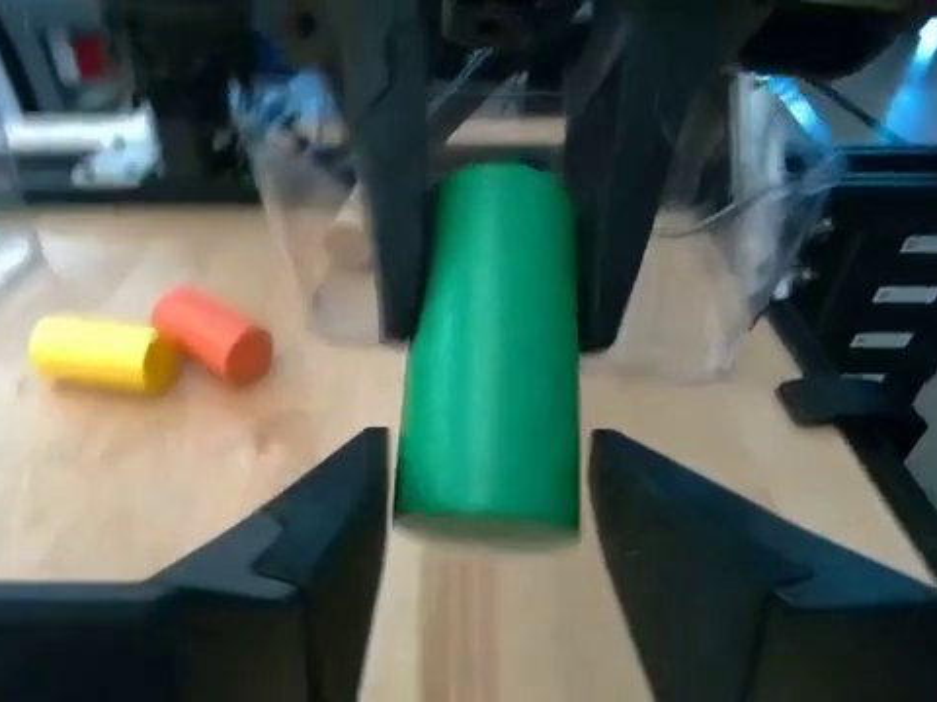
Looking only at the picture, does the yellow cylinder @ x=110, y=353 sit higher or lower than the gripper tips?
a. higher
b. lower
a.
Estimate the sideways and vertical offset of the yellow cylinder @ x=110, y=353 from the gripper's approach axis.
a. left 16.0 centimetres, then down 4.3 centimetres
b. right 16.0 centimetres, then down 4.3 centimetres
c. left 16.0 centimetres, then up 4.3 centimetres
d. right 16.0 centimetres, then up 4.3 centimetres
a.
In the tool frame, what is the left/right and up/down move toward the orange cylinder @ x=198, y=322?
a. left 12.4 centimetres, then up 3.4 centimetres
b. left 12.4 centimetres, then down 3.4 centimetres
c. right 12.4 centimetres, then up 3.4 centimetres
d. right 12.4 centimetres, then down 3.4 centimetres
b.
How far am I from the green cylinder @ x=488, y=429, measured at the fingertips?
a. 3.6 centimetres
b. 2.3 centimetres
b.
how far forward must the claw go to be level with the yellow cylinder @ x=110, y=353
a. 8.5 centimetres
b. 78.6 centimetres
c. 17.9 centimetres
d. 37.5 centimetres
c.
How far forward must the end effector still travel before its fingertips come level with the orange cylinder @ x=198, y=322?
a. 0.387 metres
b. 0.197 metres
b.
